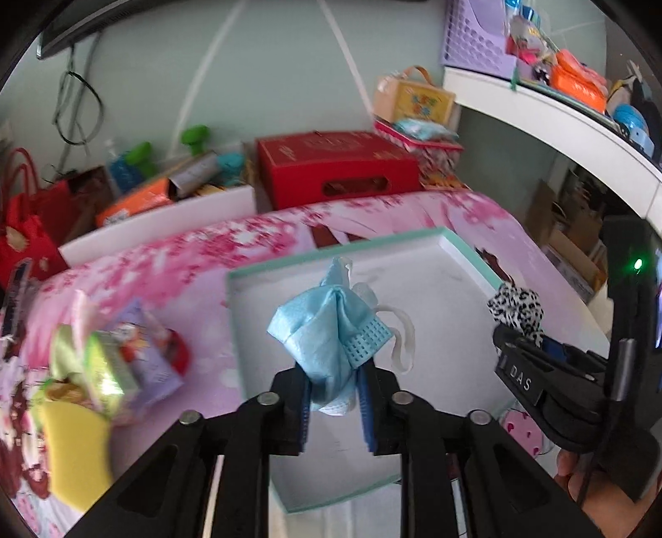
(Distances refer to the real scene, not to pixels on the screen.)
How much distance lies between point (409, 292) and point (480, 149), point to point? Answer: 97.6 cm
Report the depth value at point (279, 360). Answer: 21.9 cm
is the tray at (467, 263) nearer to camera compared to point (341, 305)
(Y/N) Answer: N
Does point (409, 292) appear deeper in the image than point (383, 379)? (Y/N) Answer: Y
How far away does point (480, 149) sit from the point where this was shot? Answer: 88.2 cm
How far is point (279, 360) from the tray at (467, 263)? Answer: 26.1 cm
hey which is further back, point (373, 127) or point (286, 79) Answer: point (373, 127)
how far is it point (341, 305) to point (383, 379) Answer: 3.4 cm
